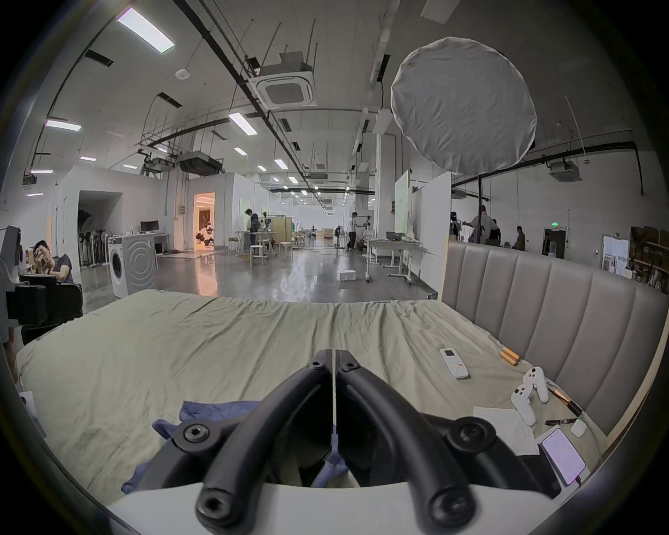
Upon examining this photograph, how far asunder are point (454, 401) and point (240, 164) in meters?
8.87

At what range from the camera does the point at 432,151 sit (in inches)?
38.54

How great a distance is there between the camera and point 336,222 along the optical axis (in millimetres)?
7285

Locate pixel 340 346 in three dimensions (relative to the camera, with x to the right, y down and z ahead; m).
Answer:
(0.020, 0.259, 0.619)

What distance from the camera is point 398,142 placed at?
17.612 ft

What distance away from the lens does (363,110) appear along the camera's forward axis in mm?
4219

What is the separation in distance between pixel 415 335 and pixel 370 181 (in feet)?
24.50

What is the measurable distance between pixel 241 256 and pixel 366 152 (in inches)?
221.51

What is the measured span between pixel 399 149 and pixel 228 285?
241.00 inches

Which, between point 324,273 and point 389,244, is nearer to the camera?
point 389,244

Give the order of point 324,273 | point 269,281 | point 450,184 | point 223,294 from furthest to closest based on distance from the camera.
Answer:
point 324,273 → point 269,281 → point 223,294 → point 450,184

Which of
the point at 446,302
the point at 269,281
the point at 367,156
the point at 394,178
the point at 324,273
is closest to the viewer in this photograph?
the point at 446,302

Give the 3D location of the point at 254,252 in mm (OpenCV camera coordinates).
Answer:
(-2178, -418, 5081)

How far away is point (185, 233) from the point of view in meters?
6.26

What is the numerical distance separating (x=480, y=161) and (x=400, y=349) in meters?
1.10

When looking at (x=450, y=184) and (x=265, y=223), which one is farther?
(x=265, y=223)

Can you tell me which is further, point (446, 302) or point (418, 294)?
point (418, 294)

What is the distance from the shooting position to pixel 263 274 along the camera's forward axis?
3.70 meters

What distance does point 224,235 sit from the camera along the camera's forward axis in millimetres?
6499

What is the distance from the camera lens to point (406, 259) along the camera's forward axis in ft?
14.90

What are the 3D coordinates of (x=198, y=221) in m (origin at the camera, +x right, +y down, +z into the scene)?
(-5.378, -1.817, 6.477)

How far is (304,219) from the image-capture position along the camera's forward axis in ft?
23.90

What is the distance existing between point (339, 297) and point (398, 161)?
5135mm
